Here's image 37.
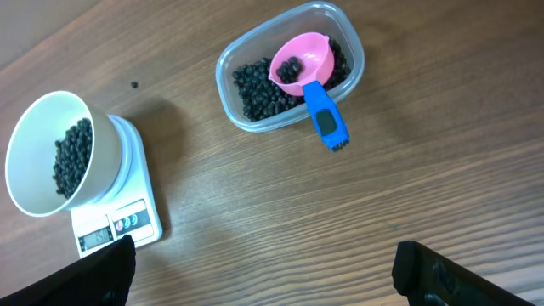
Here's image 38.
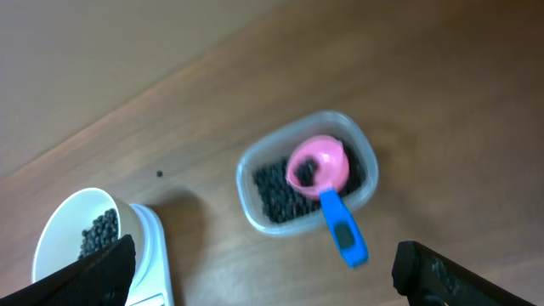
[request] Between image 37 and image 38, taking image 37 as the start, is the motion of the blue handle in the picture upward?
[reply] no
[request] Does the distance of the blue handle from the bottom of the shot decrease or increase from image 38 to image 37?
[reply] increase
